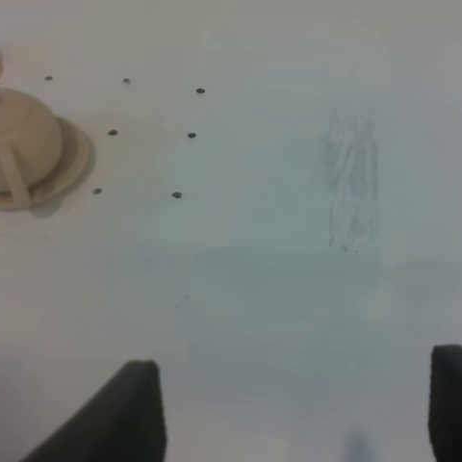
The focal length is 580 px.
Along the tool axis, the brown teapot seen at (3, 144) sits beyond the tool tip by 0.325 meters.
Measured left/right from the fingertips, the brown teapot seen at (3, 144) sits 0.196 meters left.
